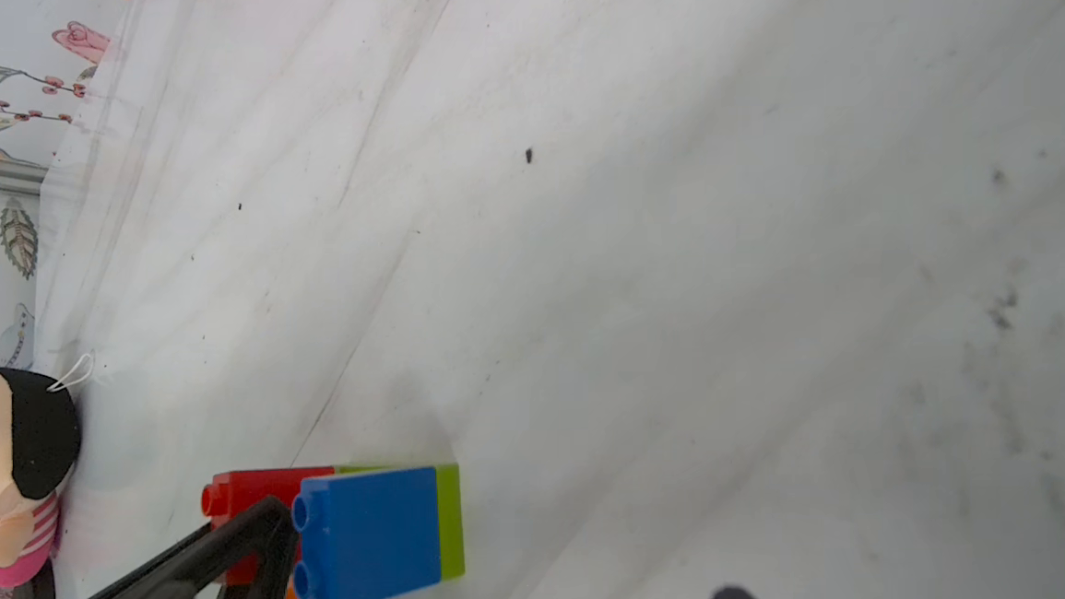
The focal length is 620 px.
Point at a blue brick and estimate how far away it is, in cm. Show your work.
Position in the image: (362, 518)
Endpoints: (301, 547), (440, 535)
Span in pixels = √((440 − 301)² + (547 − 535)²) = 140 px
Physical span ≈ 3.9 cm
Depth = focal length × physical span / span in pixels = 620 × 3.9 / 140 = 17.3 cm
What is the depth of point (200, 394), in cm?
35.3
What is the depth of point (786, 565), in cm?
12.6
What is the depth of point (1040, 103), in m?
0.104
